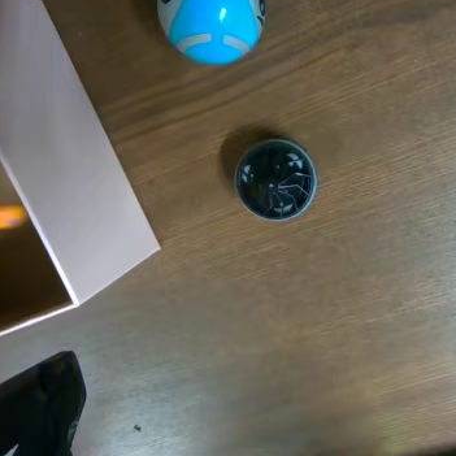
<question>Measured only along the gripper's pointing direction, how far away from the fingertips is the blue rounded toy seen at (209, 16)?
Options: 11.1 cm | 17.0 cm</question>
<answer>17.0 cm</answer>
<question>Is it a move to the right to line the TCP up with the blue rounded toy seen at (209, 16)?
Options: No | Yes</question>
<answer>No</answer>
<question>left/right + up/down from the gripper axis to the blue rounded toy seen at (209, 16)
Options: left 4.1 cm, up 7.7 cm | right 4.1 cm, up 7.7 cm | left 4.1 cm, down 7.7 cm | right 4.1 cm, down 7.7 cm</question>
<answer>left 4.1 cm, up 7.7 cm</answer>
